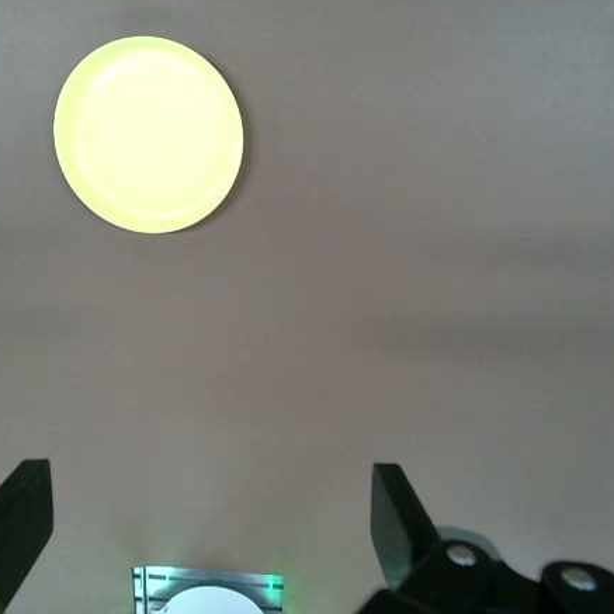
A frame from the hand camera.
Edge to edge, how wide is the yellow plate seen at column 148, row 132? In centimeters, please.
Probably around 18.5 centimeters.
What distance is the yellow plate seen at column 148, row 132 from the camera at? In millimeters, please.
I'd estimate 537 millimeters.
